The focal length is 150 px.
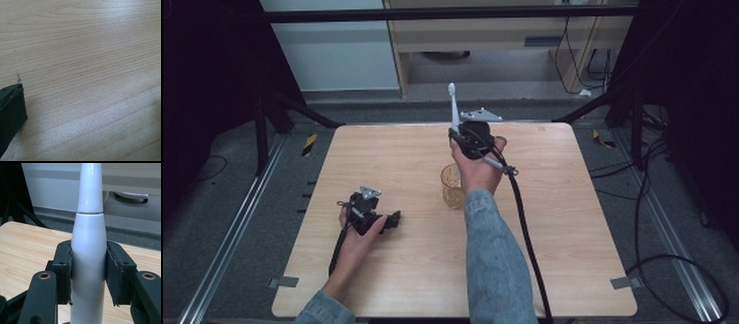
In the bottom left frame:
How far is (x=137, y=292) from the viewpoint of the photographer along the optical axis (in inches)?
2.67

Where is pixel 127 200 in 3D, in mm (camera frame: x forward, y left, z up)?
(1667, -525, 482)

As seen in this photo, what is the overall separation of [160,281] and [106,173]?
1.205 m

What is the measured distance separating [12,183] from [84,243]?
137.6 centimetres

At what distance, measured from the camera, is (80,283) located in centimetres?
9.2

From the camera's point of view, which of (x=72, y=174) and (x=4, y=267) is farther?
(x=72, y=174)

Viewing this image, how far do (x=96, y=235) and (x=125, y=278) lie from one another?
0.028 metres

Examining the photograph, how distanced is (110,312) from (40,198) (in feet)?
4.642

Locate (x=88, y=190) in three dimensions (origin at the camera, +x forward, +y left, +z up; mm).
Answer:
(83, -4, 30)

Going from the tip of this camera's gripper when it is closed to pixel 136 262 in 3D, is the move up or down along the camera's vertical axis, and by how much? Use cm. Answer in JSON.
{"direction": "down", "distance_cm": 3.8}

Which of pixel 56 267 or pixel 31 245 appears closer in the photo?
pixel 56 267

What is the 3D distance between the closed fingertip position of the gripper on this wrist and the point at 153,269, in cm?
28.1

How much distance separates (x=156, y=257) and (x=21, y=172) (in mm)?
1292

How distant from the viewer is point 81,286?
0.302 feet

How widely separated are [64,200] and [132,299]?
4.617 ft

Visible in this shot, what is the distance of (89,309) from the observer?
0.096 meters

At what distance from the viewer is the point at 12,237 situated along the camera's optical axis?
45.5cm

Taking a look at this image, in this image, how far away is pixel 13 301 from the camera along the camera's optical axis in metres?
0.062

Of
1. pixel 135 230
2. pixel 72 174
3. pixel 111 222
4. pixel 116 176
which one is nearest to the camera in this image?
pixel 116 176

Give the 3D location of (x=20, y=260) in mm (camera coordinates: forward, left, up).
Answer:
(381, 160, -46)

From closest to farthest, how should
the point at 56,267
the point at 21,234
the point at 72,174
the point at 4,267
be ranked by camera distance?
the point at 56,267 → the point at 4,267 → the point at 21,234 → the point at 72,174

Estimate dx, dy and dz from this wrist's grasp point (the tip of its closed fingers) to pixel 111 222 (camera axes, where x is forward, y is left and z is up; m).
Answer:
(1.283, -0.289, 0.207)

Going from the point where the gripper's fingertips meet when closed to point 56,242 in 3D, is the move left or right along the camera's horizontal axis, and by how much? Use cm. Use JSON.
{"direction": "left", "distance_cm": 7.4}

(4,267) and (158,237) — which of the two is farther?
(158,237)

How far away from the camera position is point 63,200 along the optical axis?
55.26 inches

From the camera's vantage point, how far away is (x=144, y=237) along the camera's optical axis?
3.985ft

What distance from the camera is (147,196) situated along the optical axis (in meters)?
1.570
